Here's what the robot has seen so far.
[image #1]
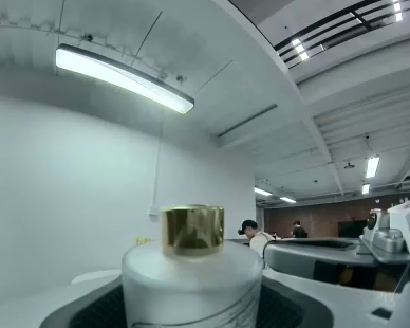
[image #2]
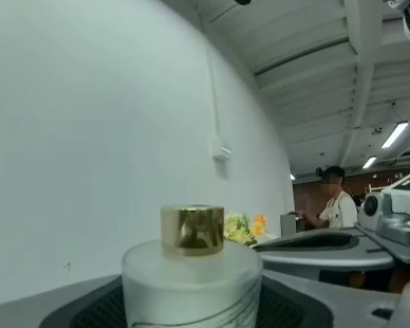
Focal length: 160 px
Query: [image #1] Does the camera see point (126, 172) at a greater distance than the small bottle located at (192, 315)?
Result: Yes.
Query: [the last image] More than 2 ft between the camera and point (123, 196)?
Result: No.
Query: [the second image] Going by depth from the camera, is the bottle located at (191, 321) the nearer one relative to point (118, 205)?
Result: Yes.
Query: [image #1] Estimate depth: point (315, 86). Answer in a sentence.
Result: The depth at point (315, 86) is 4.8 ft.
